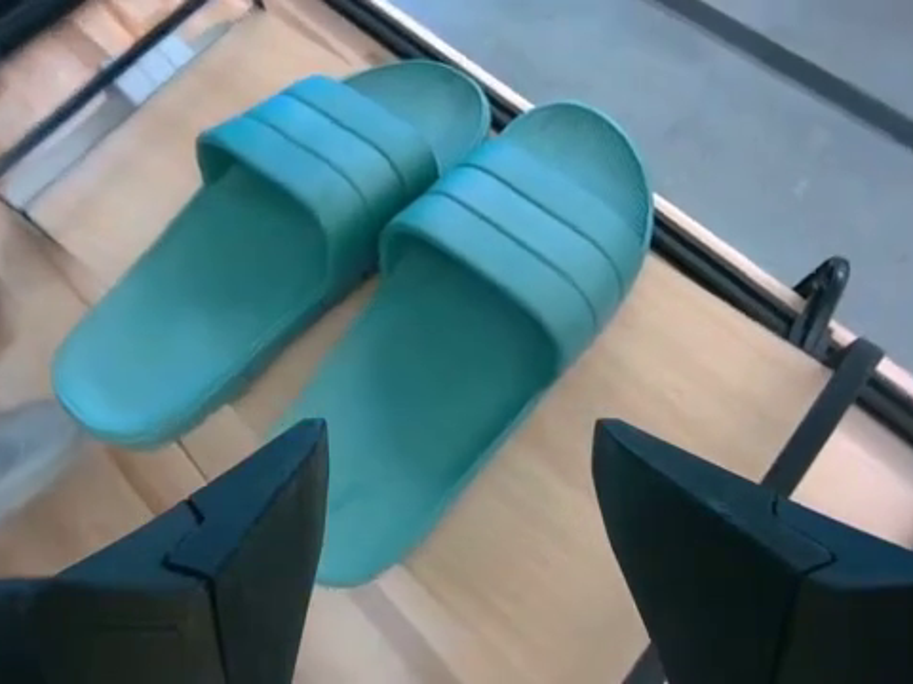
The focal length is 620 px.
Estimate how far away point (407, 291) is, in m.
0.286
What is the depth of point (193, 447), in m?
0.451
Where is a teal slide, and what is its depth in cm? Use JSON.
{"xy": [333, 152], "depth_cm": 27.9}
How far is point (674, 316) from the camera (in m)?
0.305
